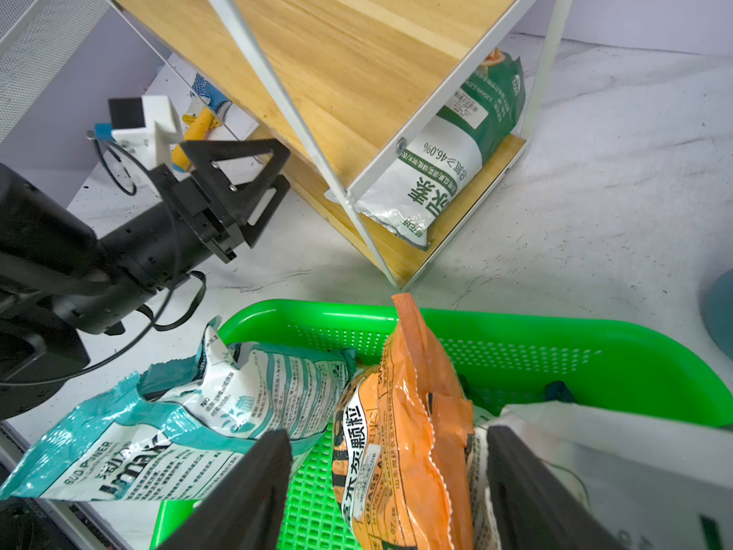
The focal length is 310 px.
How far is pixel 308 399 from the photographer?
24.4 centimetres

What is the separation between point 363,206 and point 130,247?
0.193m

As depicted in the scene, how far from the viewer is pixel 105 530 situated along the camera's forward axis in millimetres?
356

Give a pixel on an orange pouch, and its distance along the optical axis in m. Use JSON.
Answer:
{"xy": [406, 404], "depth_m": 0.166}

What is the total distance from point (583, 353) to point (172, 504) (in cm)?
31.8

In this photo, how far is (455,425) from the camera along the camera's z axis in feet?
0.540

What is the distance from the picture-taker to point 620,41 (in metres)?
0.352

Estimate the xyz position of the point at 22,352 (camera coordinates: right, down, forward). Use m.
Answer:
(-0.228, 0.048, 0.219)

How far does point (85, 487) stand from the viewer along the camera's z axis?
187mm

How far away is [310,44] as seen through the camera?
7.10 inches

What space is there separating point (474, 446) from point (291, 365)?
0.138 meters

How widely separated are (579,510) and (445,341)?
176 mm

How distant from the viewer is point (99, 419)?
0.592ft

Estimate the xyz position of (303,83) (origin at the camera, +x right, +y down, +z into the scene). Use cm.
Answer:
(-3.5, -10.0, 17.3)

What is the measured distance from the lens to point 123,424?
0.597ft

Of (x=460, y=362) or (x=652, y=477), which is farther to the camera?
(x=460, y=362)

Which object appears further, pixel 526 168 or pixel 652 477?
pixel 526 168

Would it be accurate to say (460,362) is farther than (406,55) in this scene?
Yes
